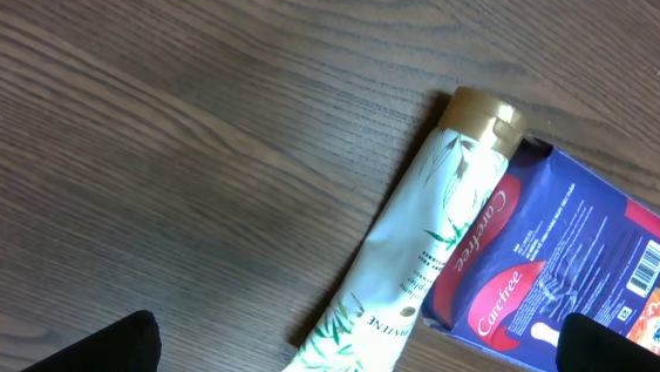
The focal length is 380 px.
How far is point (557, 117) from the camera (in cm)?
26.1
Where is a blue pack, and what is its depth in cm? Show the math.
Position in the image: (566, 249)
Opposite edges: (500, 357), (609, 183)
Apparent size = sqrt((609 - 500)^2 + (357 - 183)^2) = 205 px
Actual size ≈ 11.9 cm
Depth = focal length * actual size / apparent size = 380 * 11.9 / 205 = 22.1 cm
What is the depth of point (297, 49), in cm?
22.5
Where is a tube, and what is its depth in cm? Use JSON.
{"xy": [342, 363], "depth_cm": 23.6}
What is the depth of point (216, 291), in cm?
24.2
